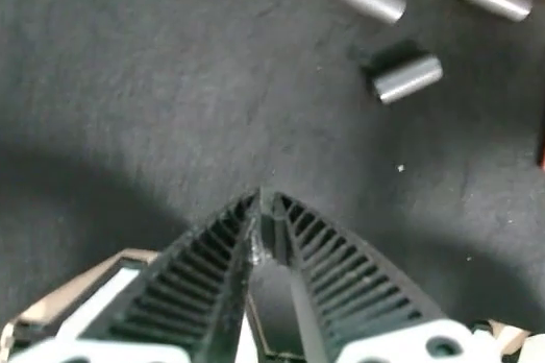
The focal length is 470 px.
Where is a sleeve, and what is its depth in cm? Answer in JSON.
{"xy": [406, 75], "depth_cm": 24.8}
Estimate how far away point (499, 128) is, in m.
0.271
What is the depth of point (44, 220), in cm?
26.2
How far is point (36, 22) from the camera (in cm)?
23.1
